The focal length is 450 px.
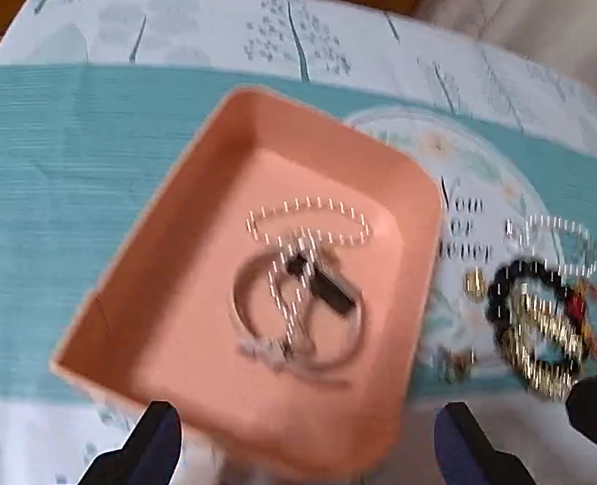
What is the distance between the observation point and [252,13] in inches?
13.86

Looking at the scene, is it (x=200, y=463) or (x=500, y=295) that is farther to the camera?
(x=500, y=295)

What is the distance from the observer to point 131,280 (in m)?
0.185

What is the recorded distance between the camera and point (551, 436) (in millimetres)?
226

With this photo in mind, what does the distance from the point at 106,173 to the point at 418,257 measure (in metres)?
0.177

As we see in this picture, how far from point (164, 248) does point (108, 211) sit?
0.047 meters

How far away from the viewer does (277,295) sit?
0.739 ft

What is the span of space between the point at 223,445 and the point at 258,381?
55mm

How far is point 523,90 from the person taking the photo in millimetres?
416

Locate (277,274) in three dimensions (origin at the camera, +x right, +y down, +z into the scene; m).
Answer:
(-0.011, 0.017, 0.232)

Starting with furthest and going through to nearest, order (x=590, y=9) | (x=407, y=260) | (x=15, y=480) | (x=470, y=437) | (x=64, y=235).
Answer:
(x=590, y=9) > (x=407, y=260) > (x=64, y=235) > (x=15, y=480) > (x=470, y=437)

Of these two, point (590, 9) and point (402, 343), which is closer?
point (402, 343)

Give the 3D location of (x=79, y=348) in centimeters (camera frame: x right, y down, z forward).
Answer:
(-8.4, 3.9, 15.4)

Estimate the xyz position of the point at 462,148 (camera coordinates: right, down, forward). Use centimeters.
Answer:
(12.6, -7.5, 32.9)

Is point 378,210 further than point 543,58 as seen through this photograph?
No

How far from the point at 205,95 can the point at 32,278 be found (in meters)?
0.162

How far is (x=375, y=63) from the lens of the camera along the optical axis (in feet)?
1.171

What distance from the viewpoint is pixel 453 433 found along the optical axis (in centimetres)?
9.4

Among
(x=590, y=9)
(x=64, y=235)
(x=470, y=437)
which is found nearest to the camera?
(x=470, y=437)

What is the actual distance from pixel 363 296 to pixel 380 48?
24.6cm

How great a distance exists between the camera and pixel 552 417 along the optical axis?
0.765 feet

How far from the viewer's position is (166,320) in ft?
0.669

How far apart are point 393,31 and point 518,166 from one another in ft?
0.574
